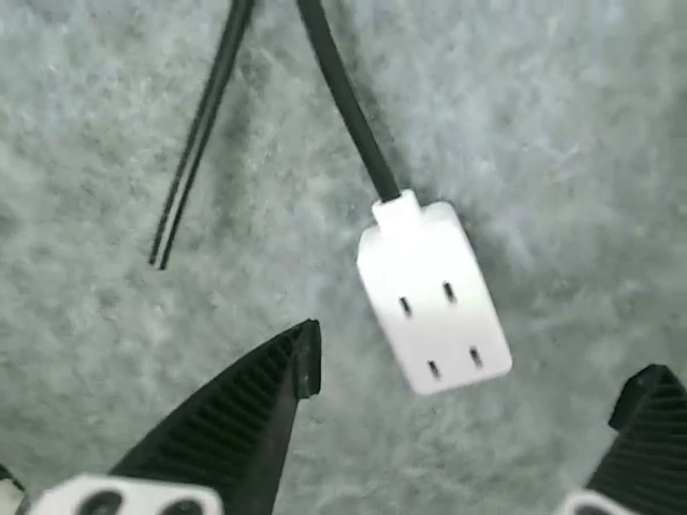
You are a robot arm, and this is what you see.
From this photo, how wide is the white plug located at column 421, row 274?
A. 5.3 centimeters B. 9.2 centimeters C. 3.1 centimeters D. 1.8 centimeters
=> C. 3.1 centimeters
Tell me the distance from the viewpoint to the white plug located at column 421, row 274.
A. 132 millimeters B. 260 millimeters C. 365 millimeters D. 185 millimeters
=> A. 132 millimeters
